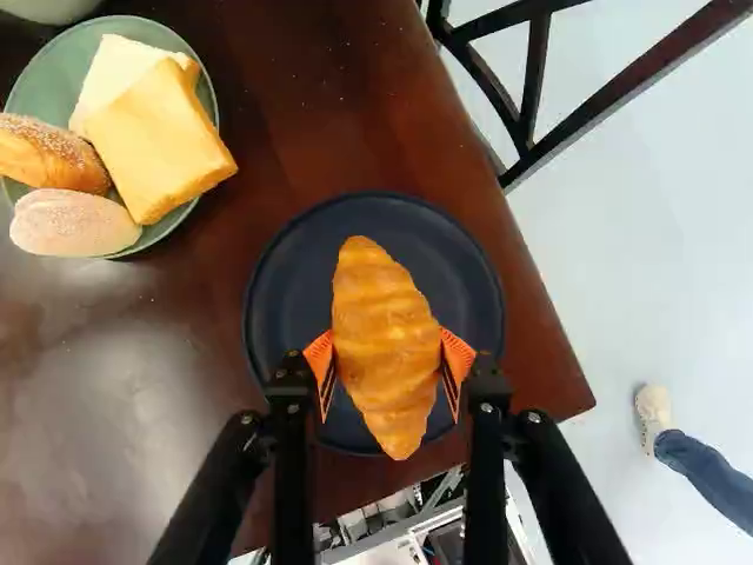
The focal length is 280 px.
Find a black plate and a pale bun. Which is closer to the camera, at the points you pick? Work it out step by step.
Black plate: at (294, 283), depth ≈ 28.9 cm
Pale bun: at (72, 225), depth ≈ 24.7 cm
Compare the depths: 24.7 < 28.9
Closer: pale bun
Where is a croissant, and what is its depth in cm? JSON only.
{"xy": [387, 341], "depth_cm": 15.4}
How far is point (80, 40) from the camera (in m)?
0.279
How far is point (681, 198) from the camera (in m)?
0.997
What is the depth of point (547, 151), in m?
0.467
